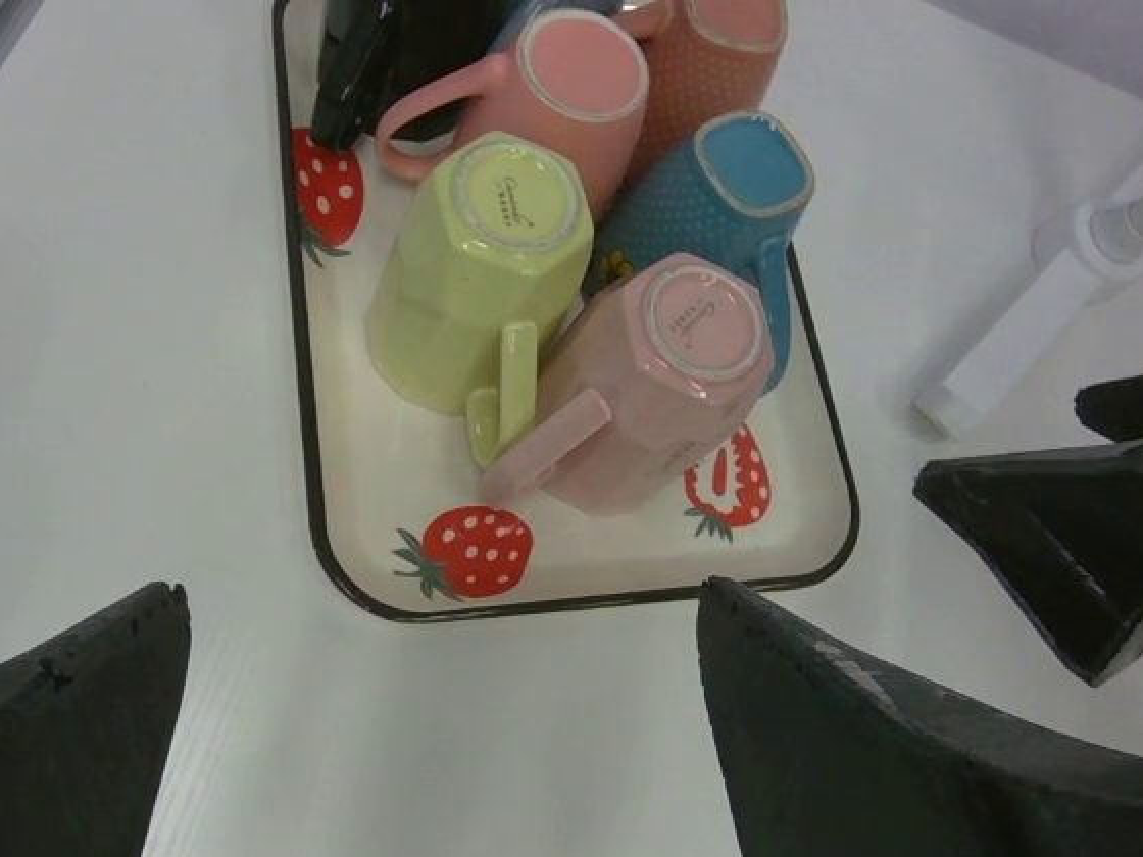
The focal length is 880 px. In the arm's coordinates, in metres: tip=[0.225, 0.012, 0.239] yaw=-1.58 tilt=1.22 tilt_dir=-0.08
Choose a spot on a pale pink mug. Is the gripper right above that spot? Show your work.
Pale pink mug: pixel (554, 90)
Spot straight below the gripper: (337, 714)
Error right in the image ≈ 0.070 m
Error up in the image ≈ 0.234 m
Image right, in the arm's axes = (cos(yaw), sin(yaw)) = (cos(-1.58), sin(-1.58)) = (-0.009, -1.000)
Image up, in the arm's axes = (-sin(yaw), cos(yaw)) = (1.000, -0.009)
Move = error right × image right + error up × image up = 0.070 × (-0.009, -1.000) + 0.234 × (1.000, -0.009) = (0.233, -0.072) m
New position = tip + move = (0.225, 0.012) + (0.233, -0.072) = (0.458, -0.060) m
Length of the move = √(0.233² + (-0.072)²) = 0.244 m
Lined up (within 0.02 m)? 0.244 ≥ 0.02, so no
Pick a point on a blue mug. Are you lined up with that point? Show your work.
Blue mug: pixel (715, 205)
Spot straight below the gripper: (337, 714)
Error right in the image ≈ 0.137 m
Error up in the image ≈ 0.192 m
Image right, in the arm's axes = (cos(yaw), sin(yaw)) = (cos(-1.58), sin(-1.58)) = (-0.009, -1.000)
Image up, in the arm's axes = (-sin(yaw), cos(yaw)) = (1.000, -0.009)
Move = error right × image right + error up × image up = 0.137 × (-0.009, -1.000) + 0.192 × (1.000, -0.009) = (0.191, -0.139) m
New position = tip + move = (0.225, 0.012) + (0.191, -0.139) = (0.416, -0.127) m
Length of the move = √(0.191² + (-0.139)²) = 0.236 m
Lined up (within 0.02 m)? 0.236 ≥ 0.02, so no
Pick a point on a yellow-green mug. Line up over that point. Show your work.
Yellow-green mug: pixel (492, 243)
Spot straight below the gripper: (337, 714)
Error right in the image ≈ 0.042 m
Error up in the image ≈ 0.154 m
Image right, in the arm's axes = (cos(yaw), sin(yaw)) = (cos(-1.58), sin(-1.58)) = (-0.009, -1.000)
Image up, in the arm's axes = (-sin(yaw), cos(yaw)) = (1.000, -0.009)
Move = error right × image right + error up × image up = 0.042 × (-0.009, -1.000) + 0.154 × (1.000, -0.009) = (0.154, -0.043) m
New position = tip + move = (0.225, 0.012) + (0.154, -0.043) = (0.379, -0.031) m
Length of the move = √(0.154² + (-0.043)²) = 0.160 m
Lined up to begin with (within 0.02 m)? 0.160 ≥ 0.02, so no
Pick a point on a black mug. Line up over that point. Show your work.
Black mug: pixel (396, 41)
Spot straight below the gripper: (337, 714)
Error right in the image ≈ 0.010 m
Error up in the image ≈ 0.282 m
Image right, in the arm's axes = (cos(yaw), sin(yaw)) = (cos(-1.58), sin(-1.58)) = (-0.009, -1.000)
Image up, in the arm's axes = (-sin(yaw), cos(yaw)) = (1.000, -0.009)
Move = error right × image right + error up × image up = 0.010 × (-0.009, -1.000) + 0.282 × (1.000, -0.009) = (0.282, -0.013) m
New position = tip + move = (0.225, 0.012) + (0.282, -0.013) = (0.507, -0.001) m
Length of the move = √(0.282² + (-0.013)²) = 0.282 m
Lined up to begin with (within 0.02 m)? 0.282 ≥ 0.02, so no
